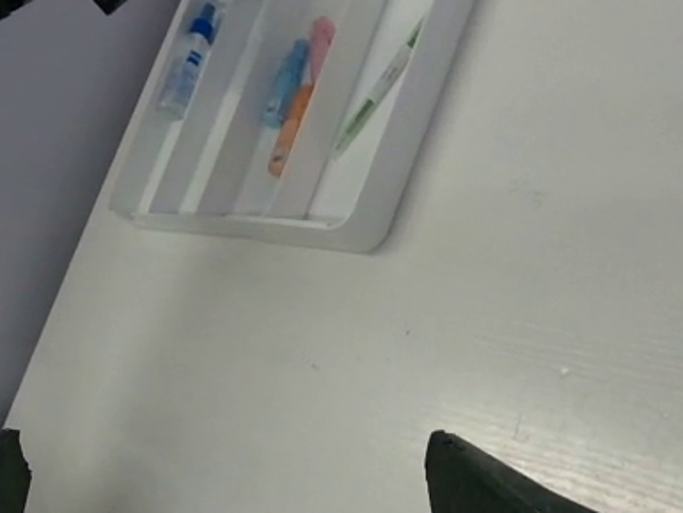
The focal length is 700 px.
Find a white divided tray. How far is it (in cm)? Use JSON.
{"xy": [194, 174], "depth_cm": 69.7}
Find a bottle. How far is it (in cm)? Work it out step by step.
Position in the image: (194, 50)
Opposite edges: (168, 114), (210, 3)
Span in the image = sqrt((210 - 168)^2 + (114 - 3)^2) = 119 px
Real span ≈ 13.2 cm
Depth = focal length * real span / span in the image = 700 * 13.2 / 119 = 77.6 cm
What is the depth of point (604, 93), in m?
0.416
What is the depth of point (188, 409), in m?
0.592
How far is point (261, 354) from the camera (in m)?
0.552
